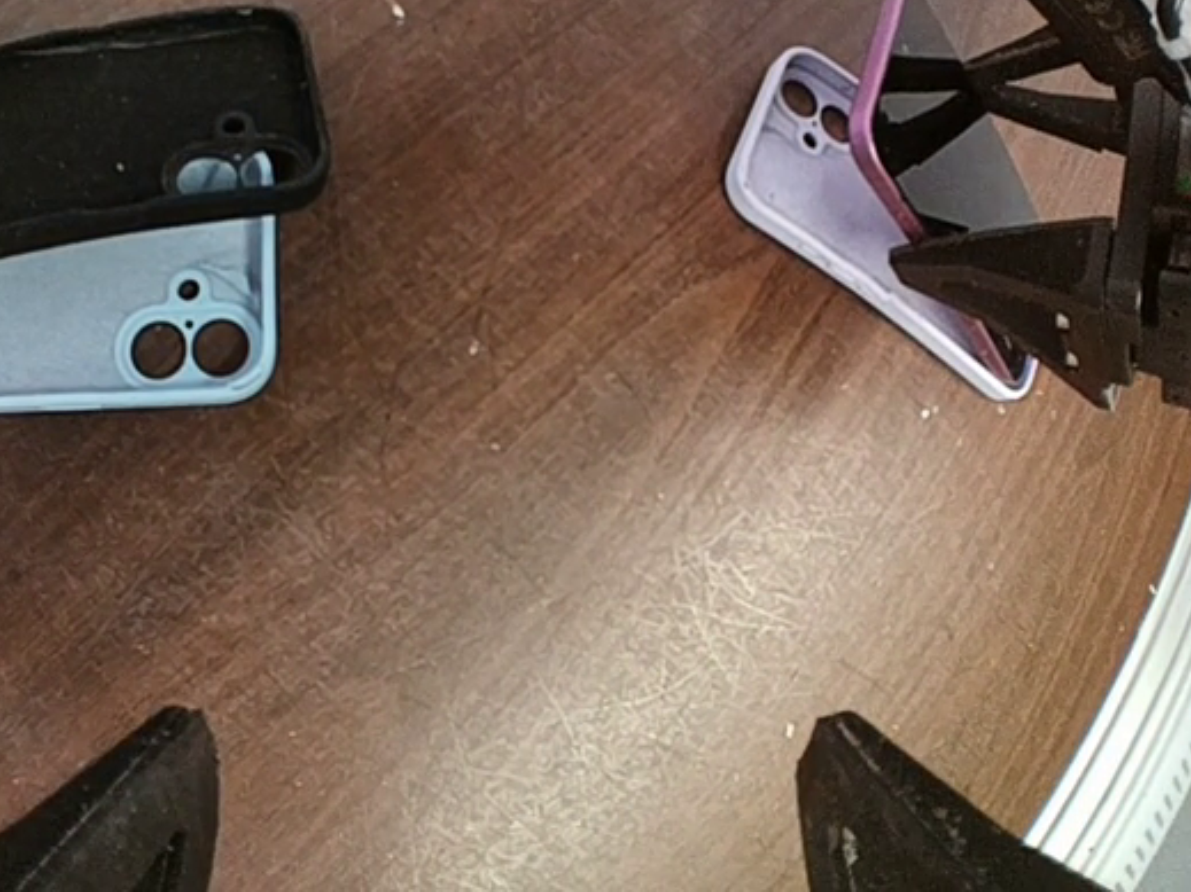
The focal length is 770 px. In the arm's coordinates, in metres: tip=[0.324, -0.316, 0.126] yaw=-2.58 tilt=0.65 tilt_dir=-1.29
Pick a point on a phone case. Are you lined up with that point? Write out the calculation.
Phone case: pixel (30, 331)
Where the gripper would land if lowered vertically: (422, 636)
Offset right in the image ≈ -0.114 m
Offset up in the image ≈ 0.080 m
Image right, in the arm's axes = (cos(yaw), sin(yaw)) = (cos(-2.58), sin(-2.58)) = (-0.846, -0.533)
Image up, in the arm's axes = (-sin(yaw), cos(yaw)) = (0.533, -0.846)
Move = offset right × image right + offset up × image up = -0.114 × (-0.846, -0.533) + 0.080 × (0.533, -0.846) = (0.139, -0.007) m
Target = tip + move = (0.324, -0.316) + (0.139, -0.007) = (0.463, -0.323) m
Length of the move = √(0.139² + (-0.007)²) = 0.139 m
Lined up (within 0.02 m)? 0.139 ≥ 0.02, so no
